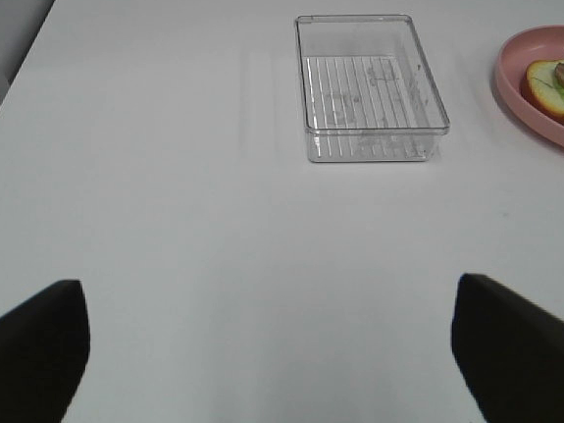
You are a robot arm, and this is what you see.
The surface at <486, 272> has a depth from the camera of forty-one centimetres.
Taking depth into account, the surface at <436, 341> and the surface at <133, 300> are twenty-three centimetres apart.
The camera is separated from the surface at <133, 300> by thirty-eight centimetres.
